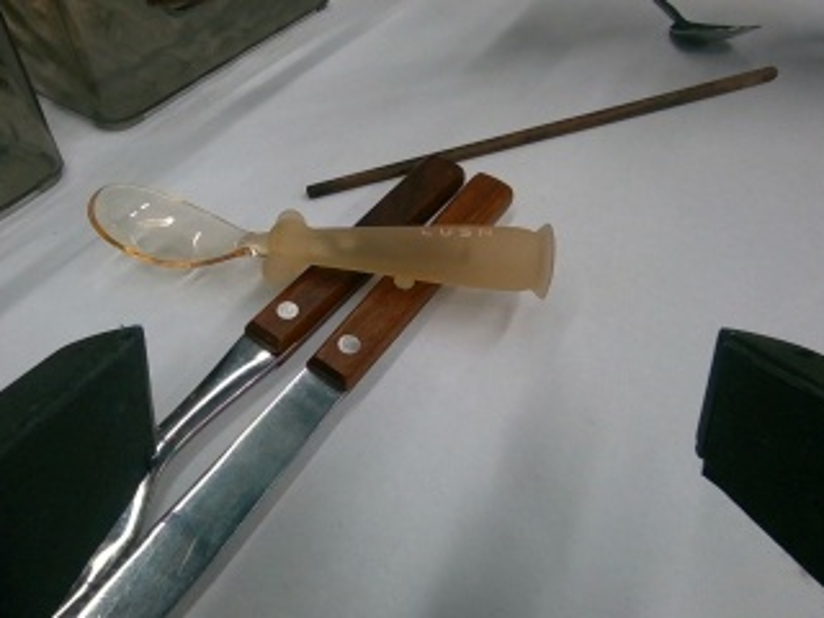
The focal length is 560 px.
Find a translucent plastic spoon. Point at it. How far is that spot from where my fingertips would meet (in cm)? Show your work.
Where the fingertips would meet: pixel (426, 341), depth ~ 11.2 cm
Translucent plastic spoon: pixel (173, 235), depth ~ 16.4 cm
Forward = object depth - fingertip depth = 16.4 - 11.2 = 5.2 cm
Right of the fingertips ~ -6.9 cm
Down from the fingertips ~ -2.8 cm
Distance = sqrt(forward**2 + right**2 + down**2) = sqrt(5.2**2 + (-6.9)**2 + (-2.8)**2) = 9.1 cm
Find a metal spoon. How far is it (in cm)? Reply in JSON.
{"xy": [691, 32], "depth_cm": 29.0}
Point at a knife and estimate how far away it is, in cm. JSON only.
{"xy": [160, 572], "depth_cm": 11.5}
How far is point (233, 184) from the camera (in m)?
0.197
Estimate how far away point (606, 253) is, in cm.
18.9
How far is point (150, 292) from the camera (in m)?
0.164
